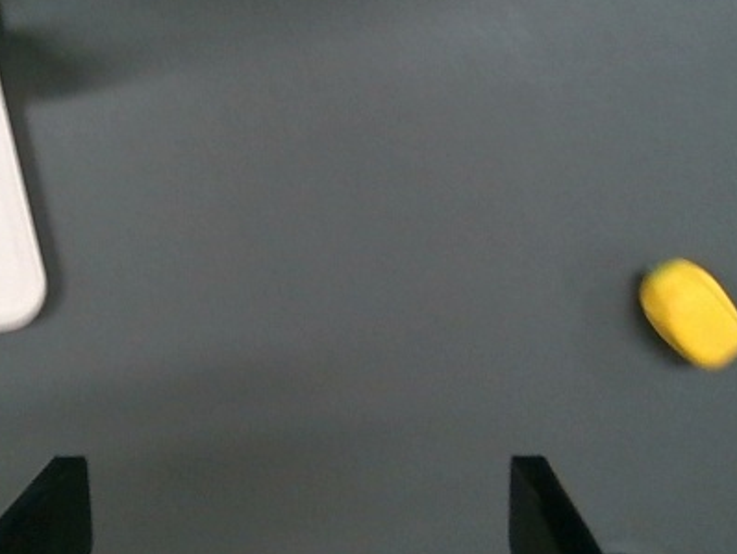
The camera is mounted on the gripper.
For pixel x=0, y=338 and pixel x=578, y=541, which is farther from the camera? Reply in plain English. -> pixel x=0, y=338
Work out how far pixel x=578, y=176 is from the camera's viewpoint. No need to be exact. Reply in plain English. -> Somewhere near 20 in.
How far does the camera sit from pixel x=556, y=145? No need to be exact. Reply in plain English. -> It's about 20 in away.
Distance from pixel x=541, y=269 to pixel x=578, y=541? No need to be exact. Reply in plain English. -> I get 17 in.
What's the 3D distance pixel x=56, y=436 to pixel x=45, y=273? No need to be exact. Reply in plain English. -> approx 5 in
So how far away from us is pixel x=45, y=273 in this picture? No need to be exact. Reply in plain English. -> Somewhere near 21 in.
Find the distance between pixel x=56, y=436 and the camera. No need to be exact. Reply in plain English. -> It's 21 in away.
